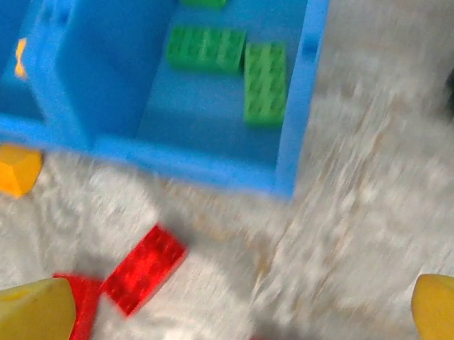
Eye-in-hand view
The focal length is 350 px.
If I'm looking into the lens and want the smaller green brick located at x=265, y=58 moved next to the red lego brick located at x=151, y=262, do I move it to my left or right? Answer in JSON.
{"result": "right"}
Reading the scene left to right like a line of text, which comes first, the red lego brick located at x=151, y=262 or the smaller green brick located at x=265, y=58? Answer in JSON.
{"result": "the red lego brick"}
